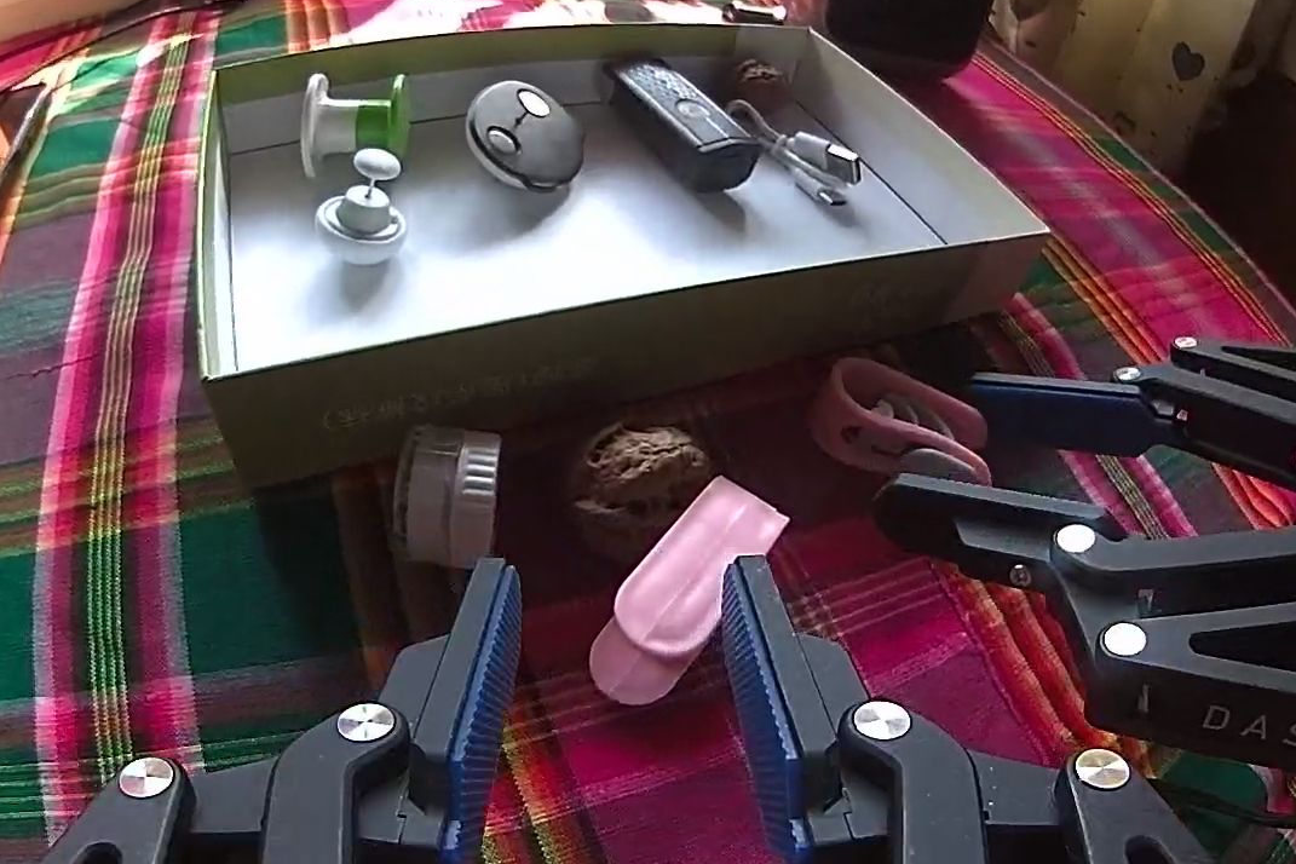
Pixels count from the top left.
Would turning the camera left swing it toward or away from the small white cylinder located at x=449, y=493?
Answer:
toward
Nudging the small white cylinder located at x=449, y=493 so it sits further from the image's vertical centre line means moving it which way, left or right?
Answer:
left
